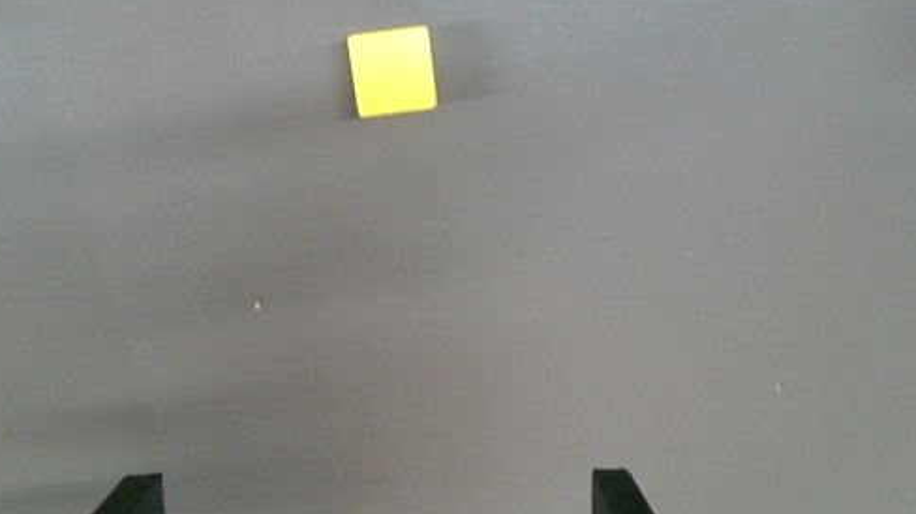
The gripper's remaining advance to be level with the block near [391, 72] is 29.3 centimetres.
To line the gripper up with the block near [391, 72] in its own frame, it must move 11.7 centimetres up.
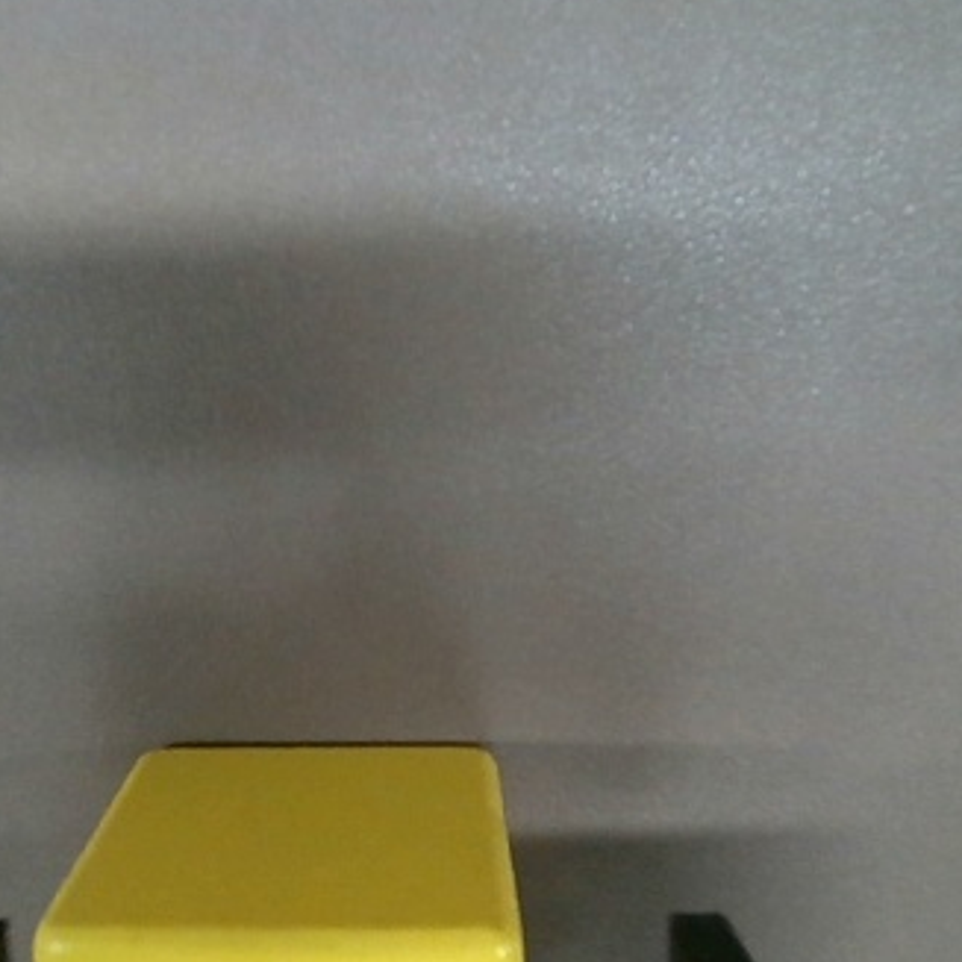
To line the gripper up with the block near [292, 907] in its own frame, it must move 2.4 centimetres up.
